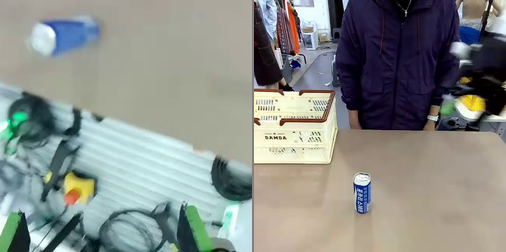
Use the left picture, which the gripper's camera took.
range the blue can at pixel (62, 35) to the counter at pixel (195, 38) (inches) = 7.8
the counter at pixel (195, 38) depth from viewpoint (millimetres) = 396
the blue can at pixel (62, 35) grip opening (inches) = 1.8
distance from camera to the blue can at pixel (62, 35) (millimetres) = 364
